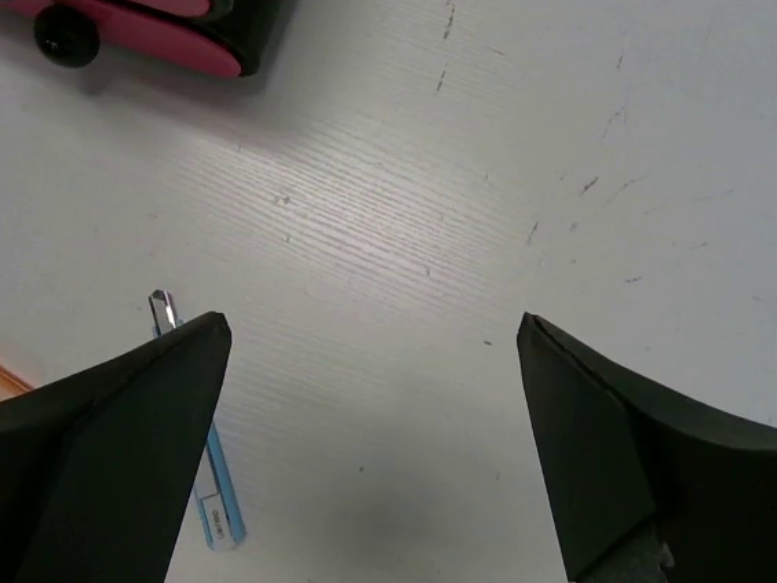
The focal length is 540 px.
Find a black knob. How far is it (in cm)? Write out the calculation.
Location: (66, 33)
Opposite edges: (50, 60), (81, 14)
Size in the image = √((81 - 50)² + (60 - 14)²) = 55 px
Physical size ≈ 2.9 cm
Distance from the camera = focal length × physical size / size in the image = 540 × 2.9 / 55 = 28.5 cm
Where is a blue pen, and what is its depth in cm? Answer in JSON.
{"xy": [212, 488], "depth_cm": 29.0}
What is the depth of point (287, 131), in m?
0.312
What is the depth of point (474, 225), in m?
0.311
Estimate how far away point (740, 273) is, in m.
0.314
